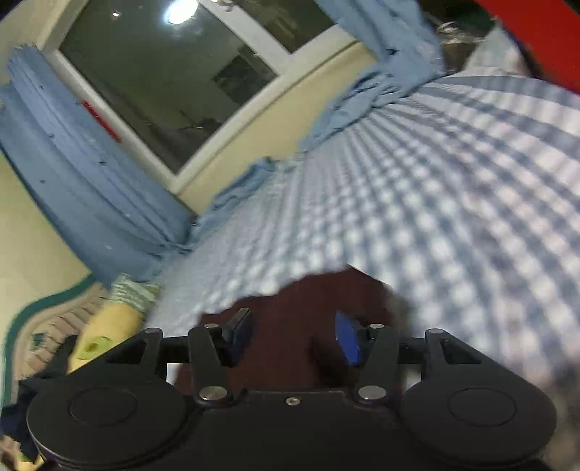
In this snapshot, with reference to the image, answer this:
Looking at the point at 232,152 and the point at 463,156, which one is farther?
the point at 232,152

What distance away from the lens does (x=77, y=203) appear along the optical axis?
1.272 metres

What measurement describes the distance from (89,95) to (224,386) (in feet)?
5.884

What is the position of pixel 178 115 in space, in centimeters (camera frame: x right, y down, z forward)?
(-60.8, -70.8, 120.5)

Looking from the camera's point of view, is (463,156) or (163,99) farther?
(163,99)

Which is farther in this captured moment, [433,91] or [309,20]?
[309,20]

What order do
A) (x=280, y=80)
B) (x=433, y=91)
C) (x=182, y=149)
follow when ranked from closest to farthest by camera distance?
(x=433, y=91), (x=280, y=80), (x=182, y=149)

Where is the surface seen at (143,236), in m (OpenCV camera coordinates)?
(-0.834, -0.077, 1.329)

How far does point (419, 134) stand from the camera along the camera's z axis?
40.4 cm

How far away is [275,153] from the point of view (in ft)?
3.852

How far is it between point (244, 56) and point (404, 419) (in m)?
1.395

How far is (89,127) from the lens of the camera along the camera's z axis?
0.974 m

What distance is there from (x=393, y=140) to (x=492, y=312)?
0.425 m

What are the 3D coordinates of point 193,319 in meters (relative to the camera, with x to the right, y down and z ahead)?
(-0.220, 0.151, 0.551)

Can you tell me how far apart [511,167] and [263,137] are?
3.556ft

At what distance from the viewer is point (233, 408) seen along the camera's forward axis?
53 mm

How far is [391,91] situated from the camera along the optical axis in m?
0.686

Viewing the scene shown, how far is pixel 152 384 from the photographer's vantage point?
2.20 inches

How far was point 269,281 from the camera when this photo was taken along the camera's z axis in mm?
425

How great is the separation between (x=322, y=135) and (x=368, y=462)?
0.998 metres

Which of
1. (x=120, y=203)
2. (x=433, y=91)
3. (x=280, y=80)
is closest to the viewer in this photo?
(x=433, y=91)

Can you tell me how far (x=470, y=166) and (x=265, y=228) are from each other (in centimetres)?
47.4

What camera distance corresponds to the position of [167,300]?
2.890 feet
